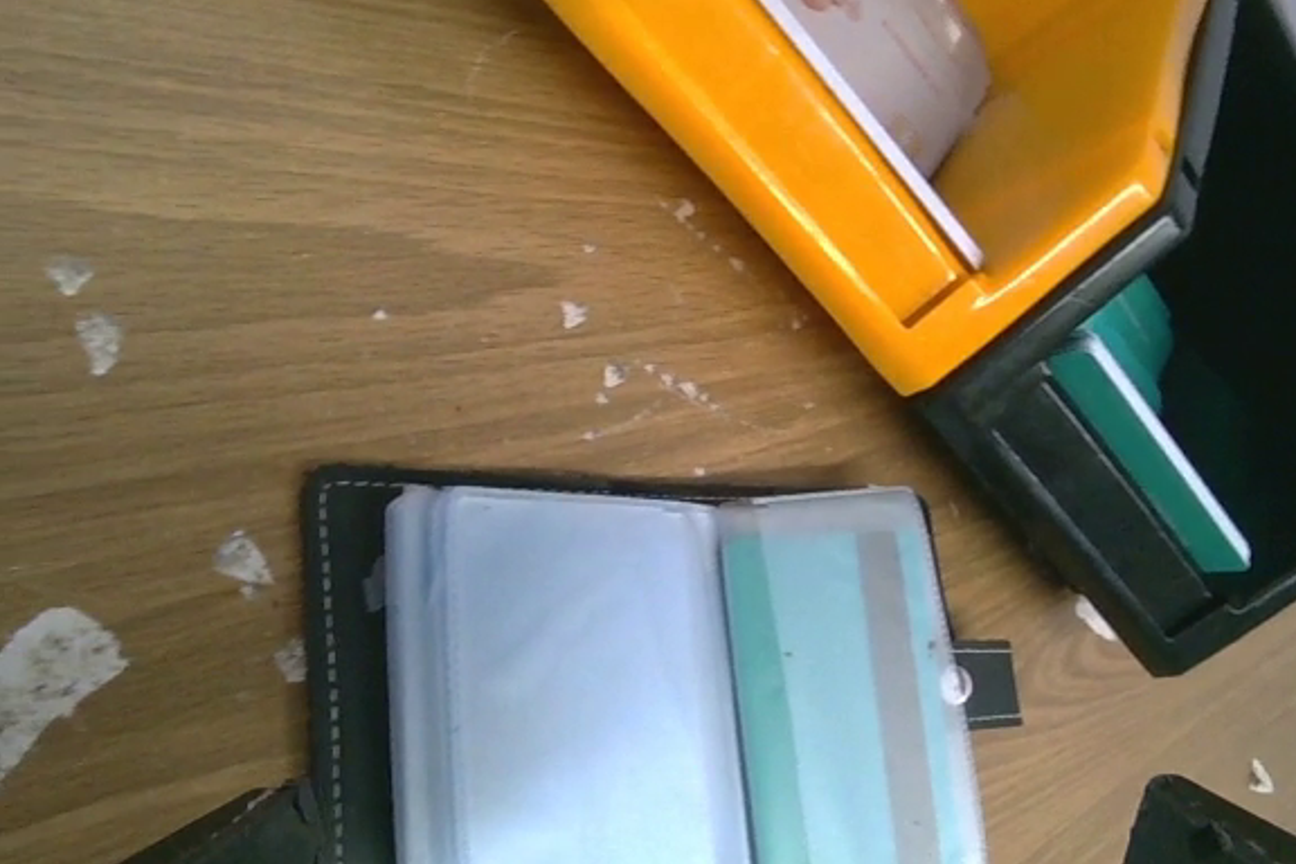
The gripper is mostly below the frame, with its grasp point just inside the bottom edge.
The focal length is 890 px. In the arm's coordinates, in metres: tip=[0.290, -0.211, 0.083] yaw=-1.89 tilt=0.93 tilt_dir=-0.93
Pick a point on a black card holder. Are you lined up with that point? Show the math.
Black card holder: at (347, 496)
Where the gripper would land if it went straight down: (488, 816)
Gap right in the picture ~ -0.025 m
Gap up in the picture ~ 0.052 m
Picture right, in the arm's axes = (cos(yaw), sin(yaw)) = (cos(-1.89), sin(-1.89)) = (-0.314, -0.949)
Picture up, in the arm's axes = (-sin(yaw), cos(yaw)) = (0.949, -0.314)
Move = gap right * picture right + gap up * picture up = -0.025 * (-0.314, -0.949) + 0.052 * (0.949, -0.314) = (0.057, 0.007) m
New position = tip + move = (0.290, -0.211) + (0.057, 0.007) = (0.347, -0.204) m
Distance to move = sqrt(0.057**2 + 0.007**2) = 0.057 m
Lined up (within 0.02 m)? 0.057 >= 0.02, so no
